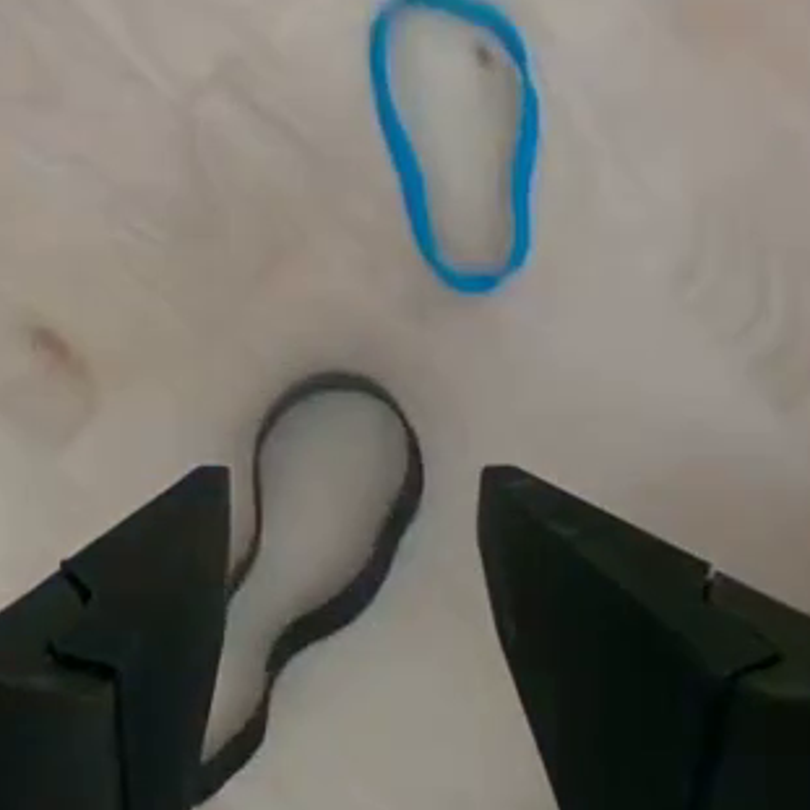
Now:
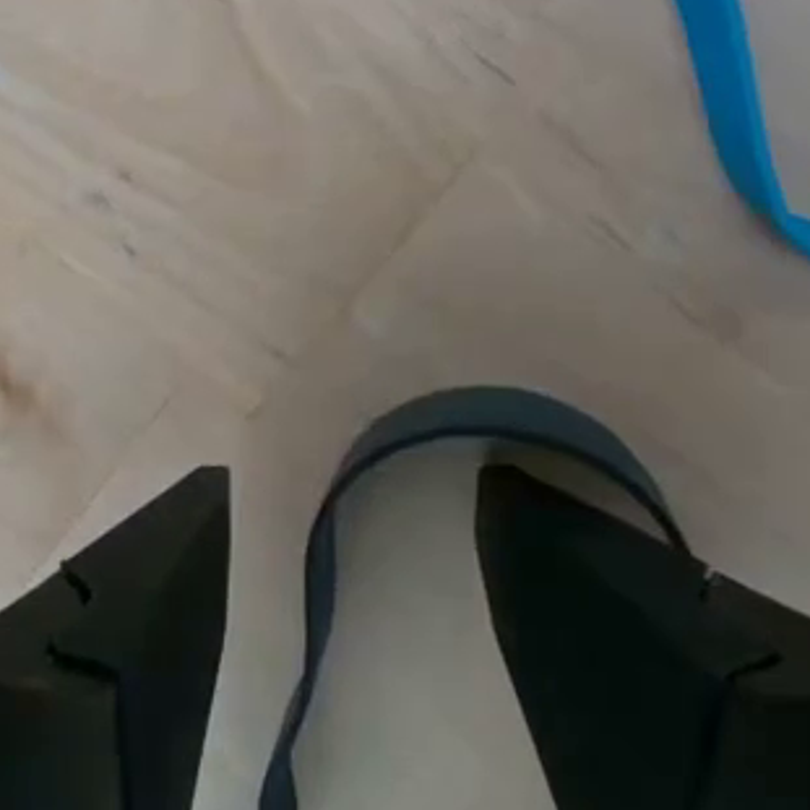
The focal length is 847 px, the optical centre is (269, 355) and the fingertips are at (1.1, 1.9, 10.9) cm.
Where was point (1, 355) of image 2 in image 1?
[52, 328]
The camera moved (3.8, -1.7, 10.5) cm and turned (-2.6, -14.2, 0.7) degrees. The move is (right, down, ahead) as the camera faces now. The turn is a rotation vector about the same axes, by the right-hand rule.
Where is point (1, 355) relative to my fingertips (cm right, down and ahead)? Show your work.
Match in image 1: (52, 328)
Lens distortion: small
With the camera's turn undone = (52, 328) rotated by (2.6, 14.2, -0.7) degrees = (266, 292)
Disparity in x = 266 - 1 = 265 px
Pixels from centre = 266 - 269 = -3 px
Depth = (focal length * move right - pixels from centre * move ahead) / disparity = (847 * 3.8 - (-3) * 10.5) / 265 = (3218.6 - (-31.5)) / 265 = 3250.1 / 265 = 12.3 cm
Right of the camera = (x - centre x) * depth / focal length = (1 - 269) * 12.3 / 847 = -3.9 cm
Down from the camera = (y - centre y) * depth / focal length = (355 - 355) * 12.3 / 847 = 0.0 cm
From the fingertips = (right, down, depth) - fingertips = (-3.9, 0.0, 12.3) - (1.1, 1.9, 10.9) = (-5.0, -1.9, 1.4) cm
Between the fingers? no
